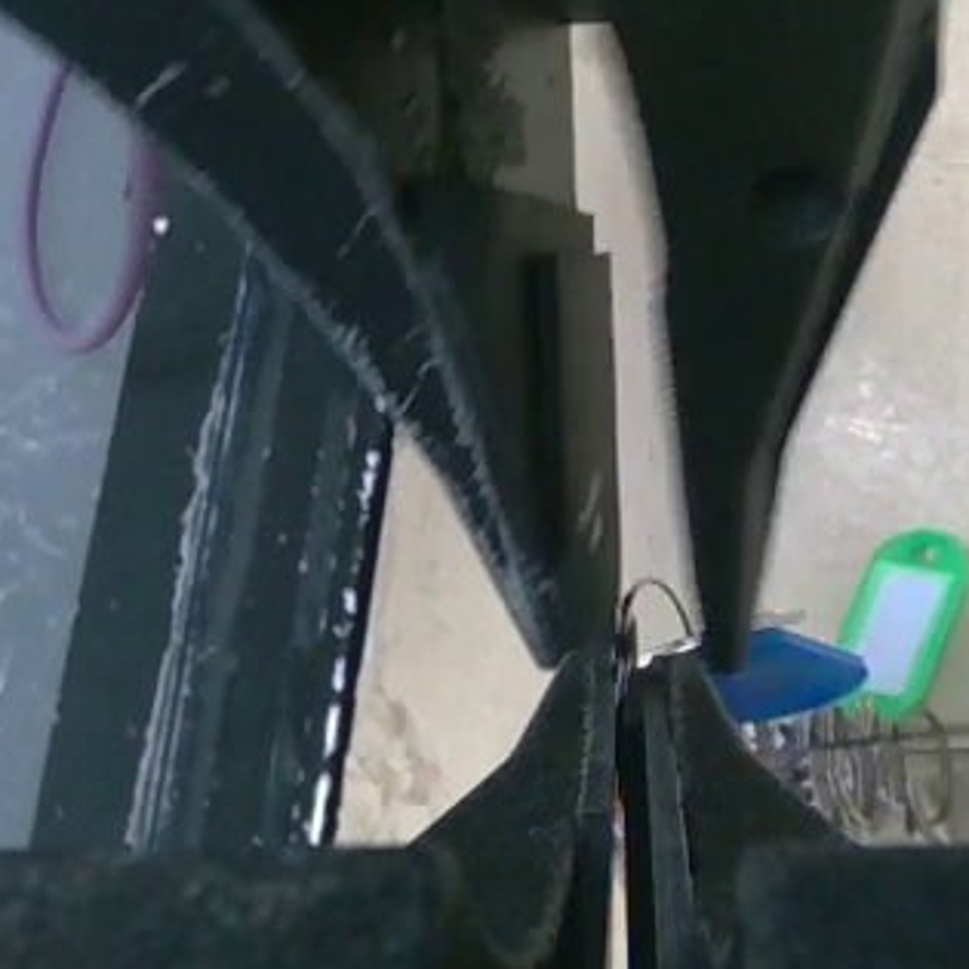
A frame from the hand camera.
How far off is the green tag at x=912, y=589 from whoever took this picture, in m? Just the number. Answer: 0.290
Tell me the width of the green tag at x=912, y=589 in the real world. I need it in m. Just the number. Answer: 0.021
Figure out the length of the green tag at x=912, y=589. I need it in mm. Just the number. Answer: 40
